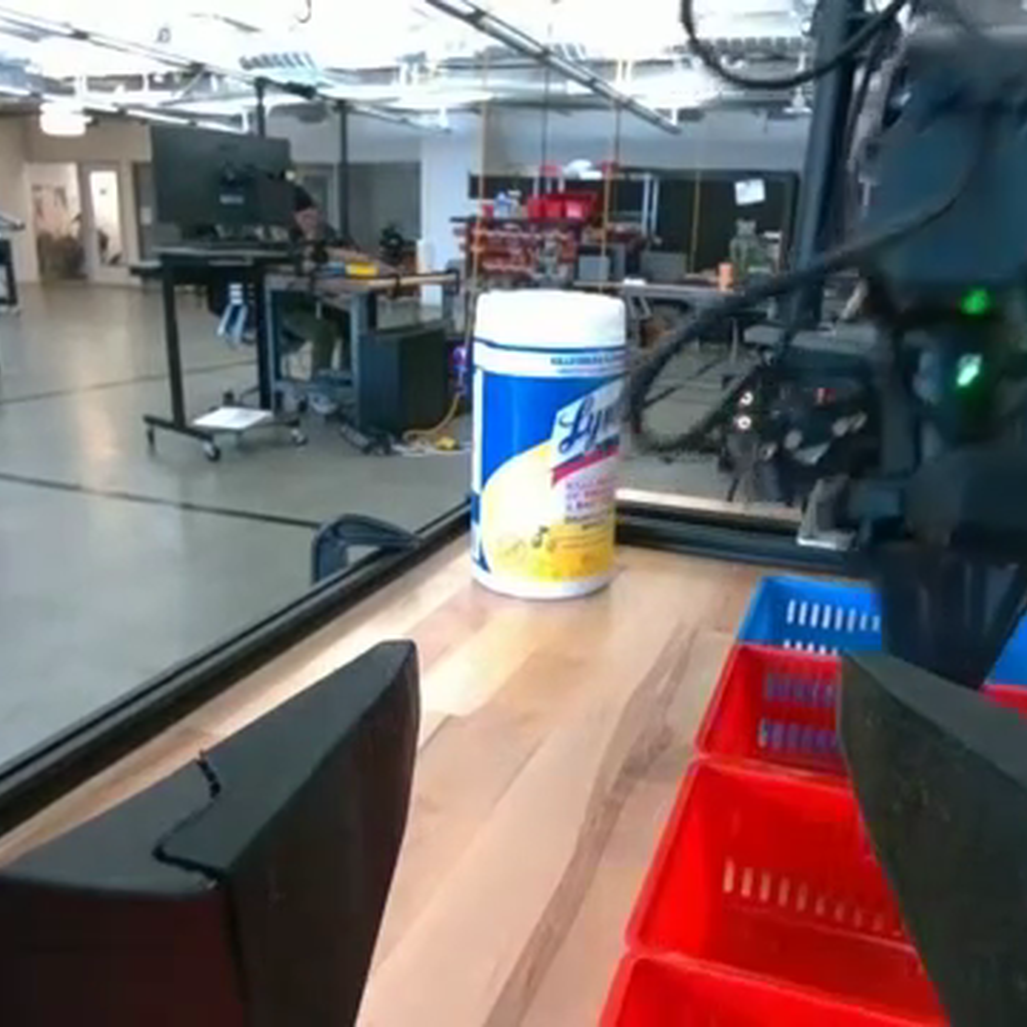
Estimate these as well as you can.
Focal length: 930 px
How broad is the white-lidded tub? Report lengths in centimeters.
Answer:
Roughly 9.7 centimeters.
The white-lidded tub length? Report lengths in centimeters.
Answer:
Roughly 20.5 centimeters.
